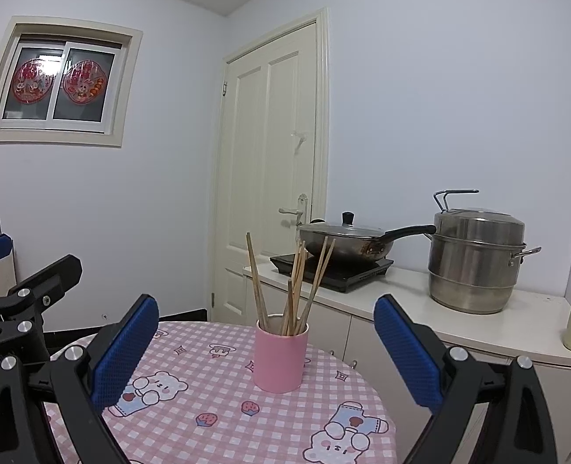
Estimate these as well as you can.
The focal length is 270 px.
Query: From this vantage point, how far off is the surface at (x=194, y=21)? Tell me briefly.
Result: The surface at (x=194, y=21) is at a depth of 60.7 in.
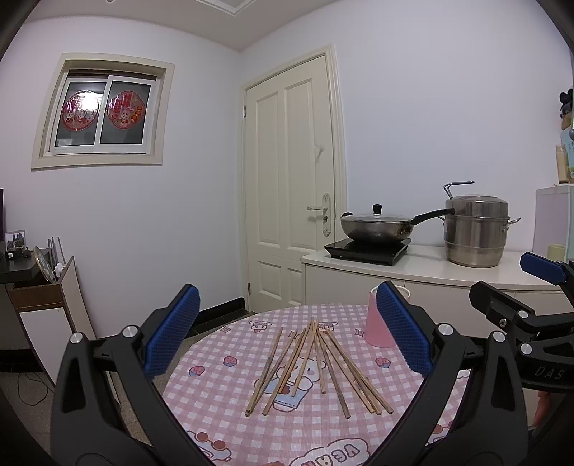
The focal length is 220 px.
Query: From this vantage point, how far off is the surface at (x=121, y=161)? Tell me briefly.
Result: The surface at (x=121, y=161) is at a depth of 44.9 in.
